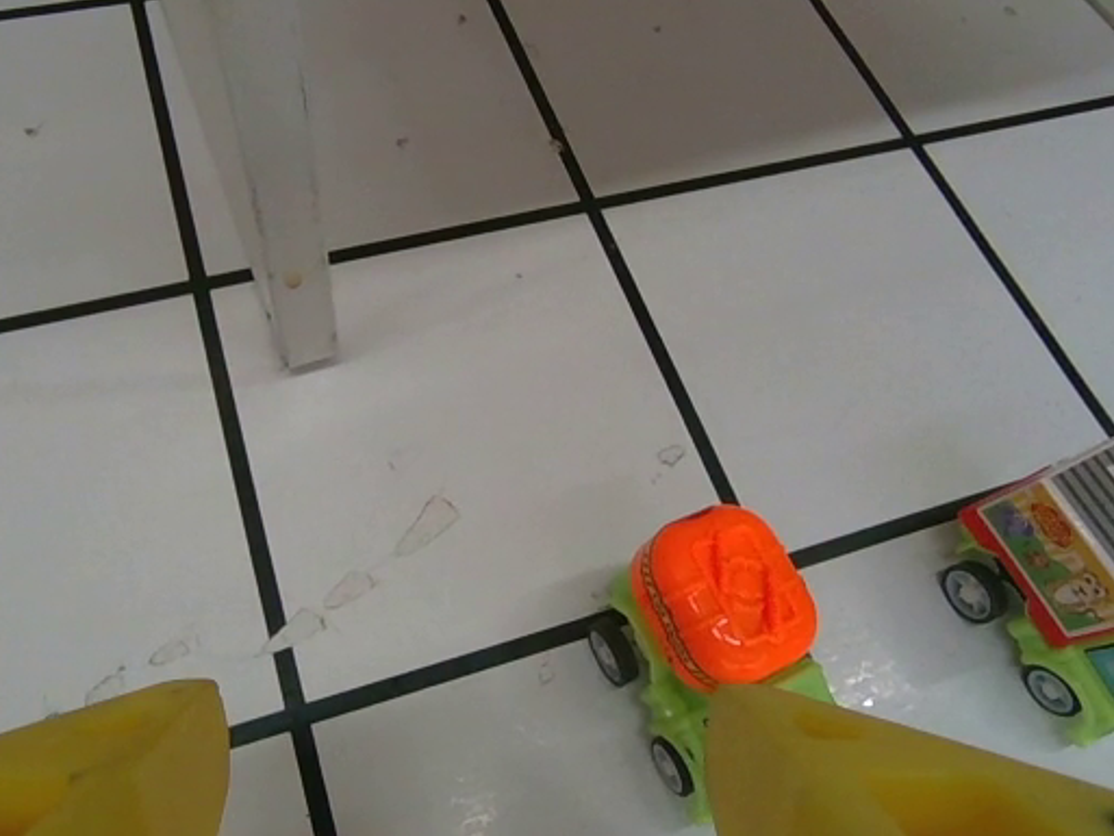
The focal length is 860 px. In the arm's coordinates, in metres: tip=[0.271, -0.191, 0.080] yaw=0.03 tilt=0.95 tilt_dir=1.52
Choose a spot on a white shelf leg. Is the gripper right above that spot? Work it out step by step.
White shelf leg: at (259, 124)
Where the gripper would land: (419, 779)
Gap right in the image: about -0.031 m
Gap up in the image: about 0.084 m
Image right, in the arm's axes = (cos(yaw), sin(yaw)) = (cos(0.03), sin(0.03)) = (1.000, 0.030)
Image up, in the arm's axes = (-sin(yaw), cos(yaw)) = (-0.030, 1.000)
Move = gap right * image right + gap up * image up = -0.031 * (1.000, 0.030) + 0.084 * (-0.030, 1.000) = (-0.034, 0.083) m
Target = tip + move = (0.271, -0.191) + (-0.034, 0.083) = (0.237, -0.108) m
Length of the move = sqrt((-0.034)^2 + 0.083^2) = 0.090 m
Lined up (within 0.02 m)? 0.090 >= 0.02, so no
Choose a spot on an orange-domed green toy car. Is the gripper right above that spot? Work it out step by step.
Orange-domed green toy car: at (719, 613)
Where the gripper would land: (419, 779)
Gap right in the image: about 0.046 m
Gap up in the image: about 0.024 m
Image right, in the arm's axes = (cos(yaw), sin(yaw)) = (cos(0.03), sin(0.03)) = (1.000, 0.030)
Image up, in the arm's axes = (-sin(yaw), cos(yaw)) = (-0.030, 1.000)
Move = gap right * image right + gap up * image up = 0.046 * (1.000, 0.030) + 0.024 * (-0.030, 1.000) = (0.045, 0.025) m
Target = tip + move = (0.271, -0.191) + (0.045, 0.025) = (0.316, -0.166) m
Length of the move = sqrt(0.045^2 + 0.025^2) = 0.051 m
Lined up (within 0.02 m)? 0.051 >= 0.02, so no
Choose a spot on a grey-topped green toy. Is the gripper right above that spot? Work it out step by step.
Grey-topped green toy: at (1067, 567)
Where the gripper would land: (419, 779)
Gap right in the image: about 0.115 m
Gap up in the image: about 0.035 m
Image right, in the arm's axes = (cos(yaw), sin(yaw)) = (cos(0.03), sin(0.03)) = (1.000, 0.030)
Image up, in the arm's axes = (-sin(yaw), cos(yaw)) = (-0.030, 1.000)
Move = gap right * image right + gap up * image up = 0.115 * (1.000, 0.030) + 0.035 * (-0.030, 1.000) = (0.114, 0.038) m
Target = tip + move = (0.271, -0.191) + (0.114, 0.038) = (0.385, -0.153) m
Length of the move = sqrt(0.114^2 + 0.038^2) = 0.120 m
Lined up (within 0.02 m)? 0.120 >= 0.02, so no
